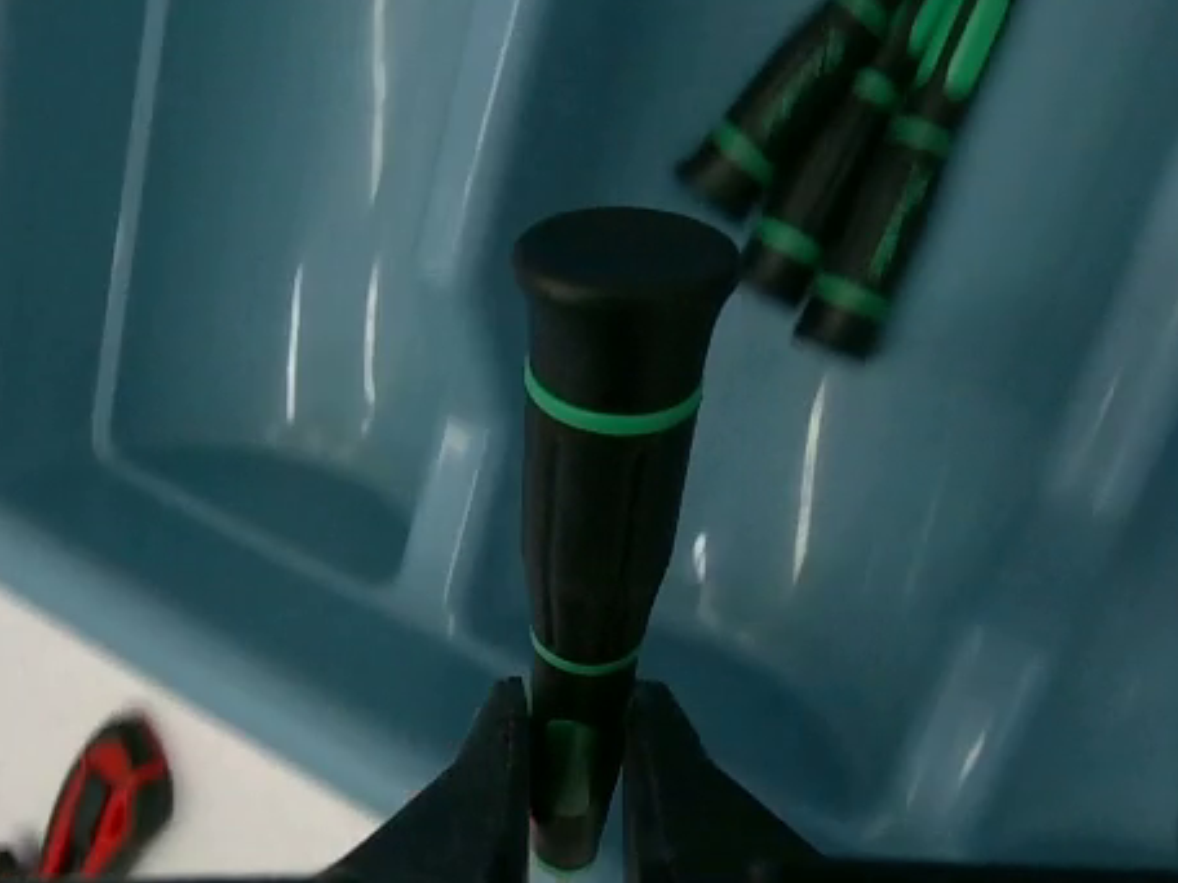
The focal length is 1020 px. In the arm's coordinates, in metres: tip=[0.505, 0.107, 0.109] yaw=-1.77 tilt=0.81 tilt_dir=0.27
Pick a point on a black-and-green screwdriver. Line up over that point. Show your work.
Black-and-green screwdriver: pixel (616, 440)
Spot straight below the gripper: (780, 584)
Gap right in the image ≈ 0.028 m (measured parallel to the ground, though from here the point appears left of the landing spot)
Gap up in the image ≈ 0.040 m
Image right, in the arm's axes = (cos(yaw), sin(yaw)) = (cos(-1.77), sin(-1.77)) = (-0.198, -0.980)
Image up, in the arm's axes = (-sin(yaw), cos(yaw)) = (0.980, -0.198)
Move = gap right × image right + gap up × image up = 0.028 × (-0.198, -0.980) + 0.040 × (0.980, -0.198) = (0.034, -0.035) m
Target = tip + move = (0.505, 0.107) + (0.034, -0.035) = (0.539, 0.072) m
Distance to move = √(0.034² + (-0.035)²) = 0.049 m
Already lined up (within 0.02 m)? 0.049 ≥ 0.02, so no
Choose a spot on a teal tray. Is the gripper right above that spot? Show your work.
Teal tray: pixel (34, 311)
Spot straight below the gripper: (780, 584)
Gap right in the image ≈ -0.171 m
Gap up in the image ≈ 0.070 m
Image right, in the arm's axes = (cos(yaw), sin(yaw)) = (cos(-1.77), sin(-1.77)) = (-0.198, -0.980)
Image up, in the arm's axes = (-sin(yaw), cos(yaw)) = (0.980, -0.198)
Move = gap right × image right + gap up × image up = -0.171 × (-0.198, -0.980) + 0.070 × (0.980, -0.198) = (0.102, 0.154) m
Target = tip + move = (0.505, 0.107) + (0.102, 0.154) = (0.607, 0.261) m
Distance to move = √(0.102² + 0.154²) = 0.185 m
Lined up (within 0.02 m)? 0.185 ≥ 0.02, so no
